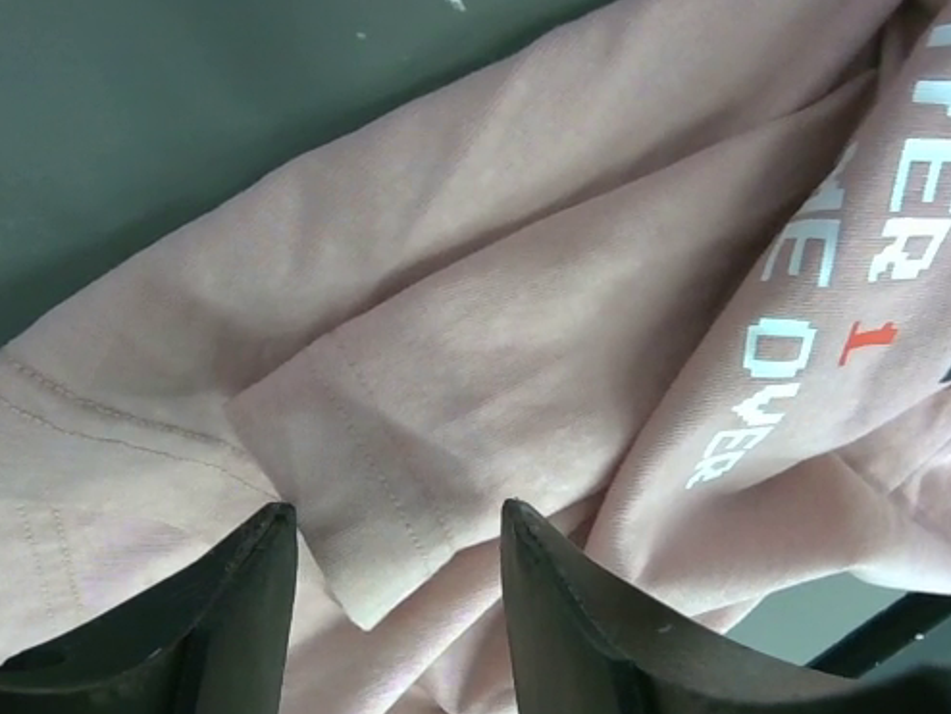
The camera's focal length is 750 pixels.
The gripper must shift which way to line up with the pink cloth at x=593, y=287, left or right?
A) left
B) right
B

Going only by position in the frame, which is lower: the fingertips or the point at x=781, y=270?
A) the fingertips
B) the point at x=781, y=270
A

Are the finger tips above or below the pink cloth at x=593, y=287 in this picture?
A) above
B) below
B

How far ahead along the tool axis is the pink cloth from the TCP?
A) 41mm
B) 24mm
A

